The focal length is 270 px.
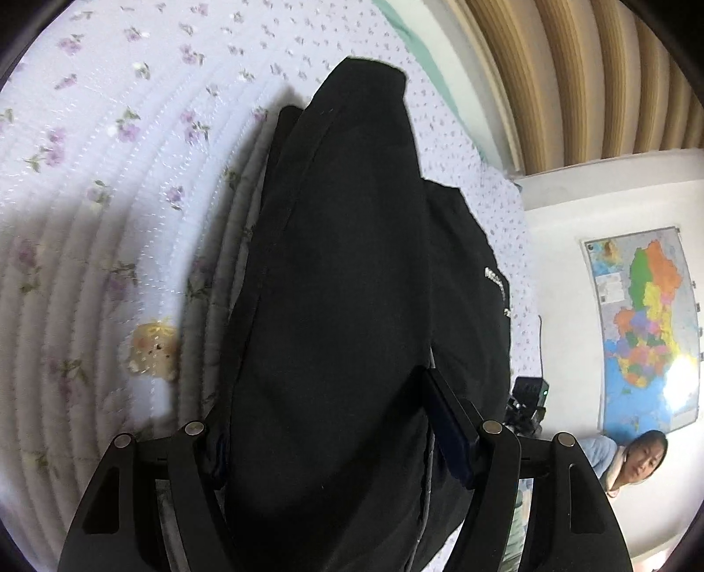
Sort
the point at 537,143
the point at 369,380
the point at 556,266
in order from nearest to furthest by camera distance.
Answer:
the point at 369,380 < the point at 537,143 < the point at 556,266

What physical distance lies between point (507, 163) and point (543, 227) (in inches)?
11.69

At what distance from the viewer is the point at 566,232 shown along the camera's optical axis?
824 millimetres

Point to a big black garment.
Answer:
[352,264]

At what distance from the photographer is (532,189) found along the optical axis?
815 millimetres

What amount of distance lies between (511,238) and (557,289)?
0.412m

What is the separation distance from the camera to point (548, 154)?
26.40 inches

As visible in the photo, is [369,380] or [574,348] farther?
[574,348]

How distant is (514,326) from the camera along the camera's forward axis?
67.1 centimetres

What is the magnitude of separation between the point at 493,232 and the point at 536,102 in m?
0.441

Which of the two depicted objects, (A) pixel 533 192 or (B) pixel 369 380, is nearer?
(B) pixel 369 380

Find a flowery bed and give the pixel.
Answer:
(110,176)

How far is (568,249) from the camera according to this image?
84.0 cm

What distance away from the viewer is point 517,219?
739mm

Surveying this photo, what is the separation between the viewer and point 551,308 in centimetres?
87.7

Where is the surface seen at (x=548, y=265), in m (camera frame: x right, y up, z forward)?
(0.826, 0.144, 0.894)

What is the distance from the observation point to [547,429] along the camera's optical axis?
0.813 metres

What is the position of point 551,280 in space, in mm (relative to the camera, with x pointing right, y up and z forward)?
(831, 81, 887)

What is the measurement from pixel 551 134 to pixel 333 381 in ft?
3.310
